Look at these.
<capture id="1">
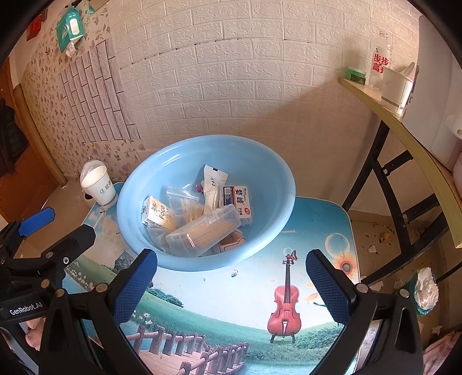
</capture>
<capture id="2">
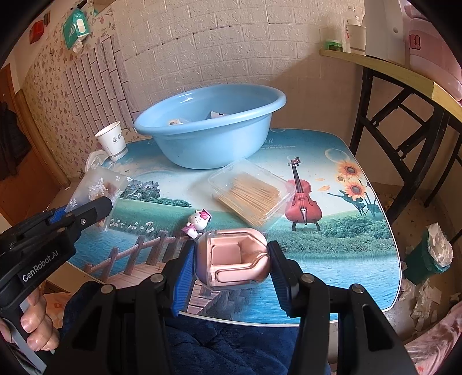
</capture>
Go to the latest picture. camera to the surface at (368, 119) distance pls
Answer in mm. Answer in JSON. {"value_mm": 455}
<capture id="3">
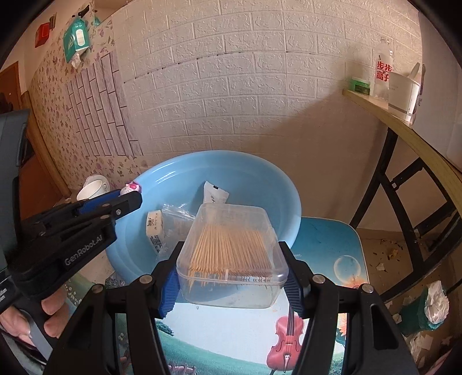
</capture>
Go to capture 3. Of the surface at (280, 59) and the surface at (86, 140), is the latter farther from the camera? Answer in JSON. {"value": true}
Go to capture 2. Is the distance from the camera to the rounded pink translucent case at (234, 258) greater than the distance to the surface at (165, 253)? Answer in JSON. {"value": false}
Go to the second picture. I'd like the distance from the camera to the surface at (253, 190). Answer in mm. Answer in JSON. {"value_mm": 218}
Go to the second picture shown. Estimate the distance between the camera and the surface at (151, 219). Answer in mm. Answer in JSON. {"value_mm": 217}
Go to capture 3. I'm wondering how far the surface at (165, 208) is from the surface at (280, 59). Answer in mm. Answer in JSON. {"value_mm": 538}
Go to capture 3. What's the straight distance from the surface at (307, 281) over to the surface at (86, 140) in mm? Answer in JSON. {"value_mm": 1375}
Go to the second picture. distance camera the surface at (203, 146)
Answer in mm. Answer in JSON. {"value_mm": 219}
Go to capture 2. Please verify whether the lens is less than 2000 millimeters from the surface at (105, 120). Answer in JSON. {"value": true}
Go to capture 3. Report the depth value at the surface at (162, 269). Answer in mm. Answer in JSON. {"value_mm": 83}
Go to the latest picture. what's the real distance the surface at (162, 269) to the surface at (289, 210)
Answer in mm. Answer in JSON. {"value_mm": 149}
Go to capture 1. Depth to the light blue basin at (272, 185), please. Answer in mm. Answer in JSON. {"value_mm": 266}
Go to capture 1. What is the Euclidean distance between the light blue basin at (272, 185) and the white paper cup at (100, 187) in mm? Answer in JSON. {"value_mm": 347}
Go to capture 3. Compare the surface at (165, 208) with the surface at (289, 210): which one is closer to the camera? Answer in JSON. {"value": "surface at (289, 210)"}
